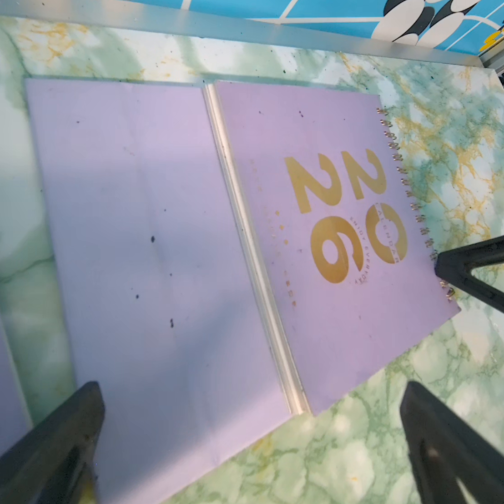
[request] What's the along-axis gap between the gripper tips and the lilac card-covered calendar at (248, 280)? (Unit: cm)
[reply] That'd be 5.5 cm.
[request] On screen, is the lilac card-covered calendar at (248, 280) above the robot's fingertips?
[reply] Yes.
